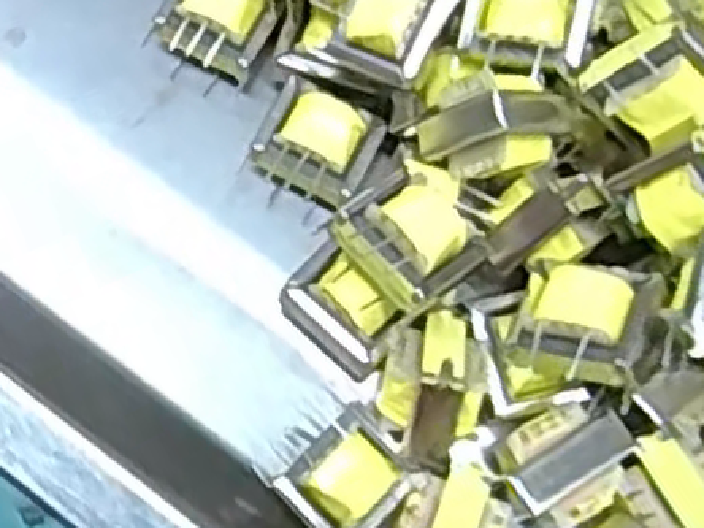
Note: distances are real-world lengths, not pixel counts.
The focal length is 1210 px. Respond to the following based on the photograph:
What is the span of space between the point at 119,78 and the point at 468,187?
0.07 meters

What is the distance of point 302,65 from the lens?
0.22m

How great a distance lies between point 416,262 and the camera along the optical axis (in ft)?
0.62

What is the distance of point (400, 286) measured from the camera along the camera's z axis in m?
0.19

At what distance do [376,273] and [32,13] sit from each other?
0.09m

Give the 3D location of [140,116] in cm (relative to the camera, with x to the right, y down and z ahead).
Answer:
(-4.0, -2.8, 22.1)

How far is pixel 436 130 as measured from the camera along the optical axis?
0.677 feet

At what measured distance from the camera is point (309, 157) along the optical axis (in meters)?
0.21

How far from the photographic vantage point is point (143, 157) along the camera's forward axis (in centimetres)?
22.1

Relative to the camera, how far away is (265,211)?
220mm

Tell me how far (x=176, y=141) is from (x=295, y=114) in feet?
0.09

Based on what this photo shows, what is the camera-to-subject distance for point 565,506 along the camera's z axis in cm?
19.3

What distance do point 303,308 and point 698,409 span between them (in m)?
0.06

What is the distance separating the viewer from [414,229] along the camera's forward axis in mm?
188

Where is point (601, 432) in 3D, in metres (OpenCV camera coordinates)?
(0.037, 0.025, 0.193)

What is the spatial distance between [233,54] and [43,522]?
8.8 cm

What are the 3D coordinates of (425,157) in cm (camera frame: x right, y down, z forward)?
(1.2, -1.8, 20.6)

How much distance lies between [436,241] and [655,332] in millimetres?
35
